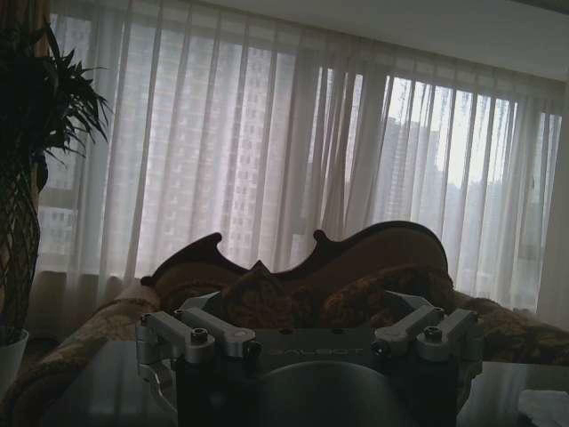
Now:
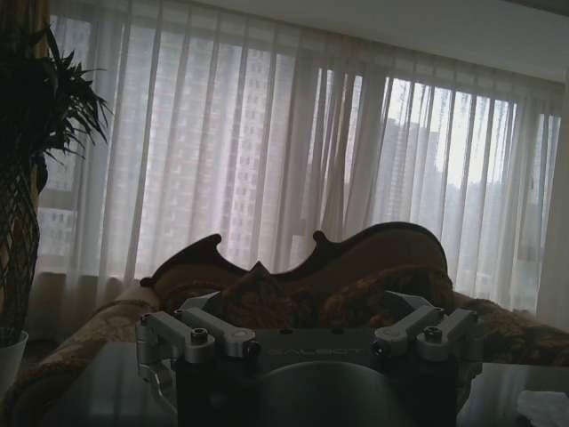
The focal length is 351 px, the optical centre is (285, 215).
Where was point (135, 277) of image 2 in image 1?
[135, 276]
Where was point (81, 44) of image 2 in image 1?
[81, 42]
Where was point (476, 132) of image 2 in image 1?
[477, 132]
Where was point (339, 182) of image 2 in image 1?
[339, 181]
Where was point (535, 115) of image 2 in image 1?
[536, 114]
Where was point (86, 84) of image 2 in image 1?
[87, 82]
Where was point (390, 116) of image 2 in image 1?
[391, 115]
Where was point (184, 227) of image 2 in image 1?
[184, 226]
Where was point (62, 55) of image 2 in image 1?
[62, 54]
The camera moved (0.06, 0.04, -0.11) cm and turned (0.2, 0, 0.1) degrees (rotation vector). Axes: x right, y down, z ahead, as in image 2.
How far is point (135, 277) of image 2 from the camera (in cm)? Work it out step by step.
Same point in image 1: (135, 276)
Lens distortion: small
With the camera's turn undone = (135, 276) rotated by (-0.2, 0, -0.1) degrees = (135, 278)
Parallax in y = 278 - 277 = 1 px, too small to triangulate
Depth by eye: about 226.7 cm
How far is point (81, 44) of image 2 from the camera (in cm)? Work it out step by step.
Same point in image 1: (81, 42)
Lens distortion: small
With the camera's turn undone = (81, 42) rotated by (-0.2, 0, -0.1) degrees = (81, 44)
Parallax in x = 81 - 81 = 0 px, too small to triangulate
Depth by eye: about 219.9 cm
